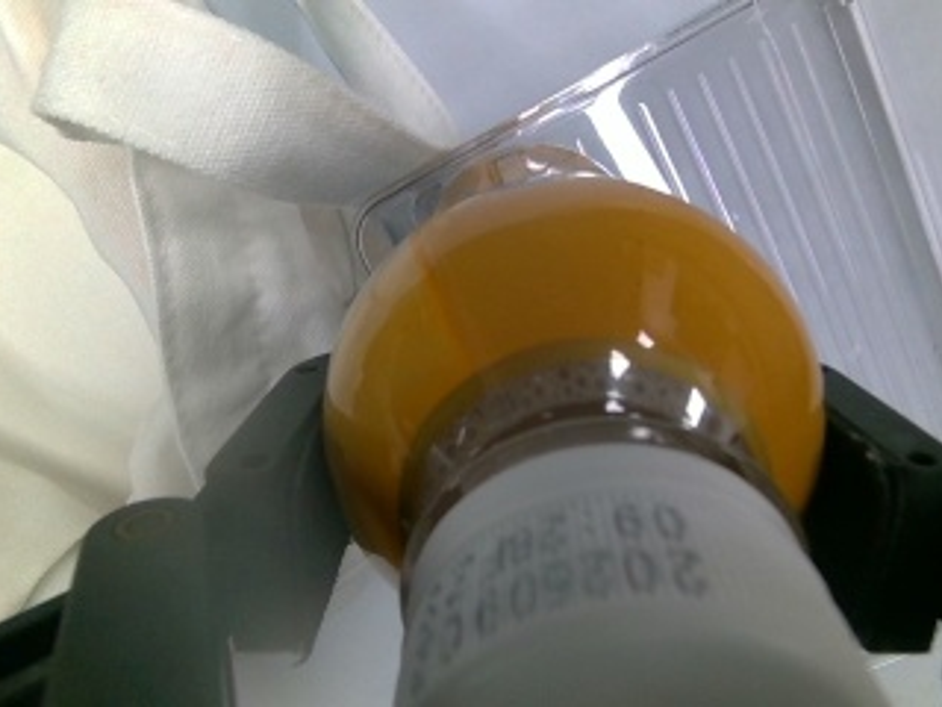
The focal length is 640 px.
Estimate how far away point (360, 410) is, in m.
0.076
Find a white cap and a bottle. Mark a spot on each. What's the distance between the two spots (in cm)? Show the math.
White cap: at (616, 581), depth ≈ 4.6 cm
Bottle: at (572, 399), depth ≈ 6.4 cm
Gap across the image ≈ 1.2 cm
Depth gap = 6.4 - 4.6 = 1.8 cm
Straight-line distance = √(gap across the image² + depth gap²) = √(1.2² + 1.8²) = 2.2 cm
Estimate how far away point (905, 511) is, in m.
0.072
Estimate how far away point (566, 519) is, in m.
0.051
